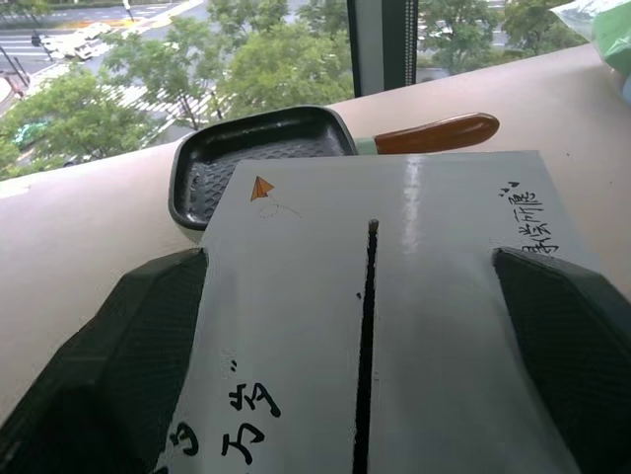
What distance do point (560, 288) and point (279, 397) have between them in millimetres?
63

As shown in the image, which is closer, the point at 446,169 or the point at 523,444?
the point at 523,444

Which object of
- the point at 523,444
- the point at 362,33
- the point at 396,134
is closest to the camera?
the point at 523,444

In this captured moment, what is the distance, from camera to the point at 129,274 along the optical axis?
8.0 centimetres

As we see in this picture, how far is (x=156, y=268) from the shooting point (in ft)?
0.280

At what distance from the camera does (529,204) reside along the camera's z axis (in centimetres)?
12.0

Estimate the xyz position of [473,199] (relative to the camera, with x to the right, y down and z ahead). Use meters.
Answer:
(0.051, -0.013, 0.126)

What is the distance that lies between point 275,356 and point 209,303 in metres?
0.026

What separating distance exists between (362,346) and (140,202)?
0.325m

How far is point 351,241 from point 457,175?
0.154ft

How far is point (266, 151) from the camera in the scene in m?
0.334

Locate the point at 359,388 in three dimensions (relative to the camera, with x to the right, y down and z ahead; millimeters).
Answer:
(9, 33, 85)

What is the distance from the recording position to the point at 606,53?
0.375 m

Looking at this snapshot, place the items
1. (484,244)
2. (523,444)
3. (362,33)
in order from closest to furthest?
(523,444) < (484,244) < (362,33)

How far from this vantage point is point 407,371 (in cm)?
8.9

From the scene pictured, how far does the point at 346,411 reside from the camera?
0.261 feet

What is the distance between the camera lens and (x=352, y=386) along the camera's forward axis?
0.274 feet

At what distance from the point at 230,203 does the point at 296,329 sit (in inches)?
2.46

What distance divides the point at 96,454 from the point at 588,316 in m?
0.085

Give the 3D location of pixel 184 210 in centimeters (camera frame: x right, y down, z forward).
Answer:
(-10.2, -2.1, 28.8)

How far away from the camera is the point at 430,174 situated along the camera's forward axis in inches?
5.42

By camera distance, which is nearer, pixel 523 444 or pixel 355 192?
pixel 523 444
